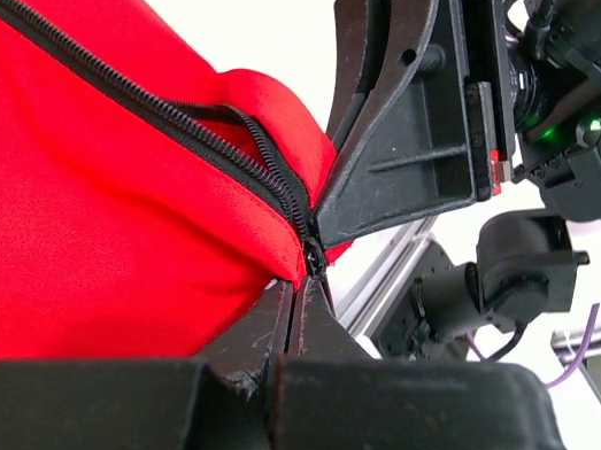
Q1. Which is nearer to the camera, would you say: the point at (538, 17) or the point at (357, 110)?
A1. the point at (357, 110)

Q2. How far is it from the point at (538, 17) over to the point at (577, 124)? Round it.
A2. ~7 centimetres

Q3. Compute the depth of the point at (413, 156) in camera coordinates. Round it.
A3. ~18 centimetres

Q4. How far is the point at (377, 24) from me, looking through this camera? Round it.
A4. ~20 centimetres

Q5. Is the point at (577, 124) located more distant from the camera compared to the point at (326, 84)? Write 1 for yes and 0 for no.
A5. 0

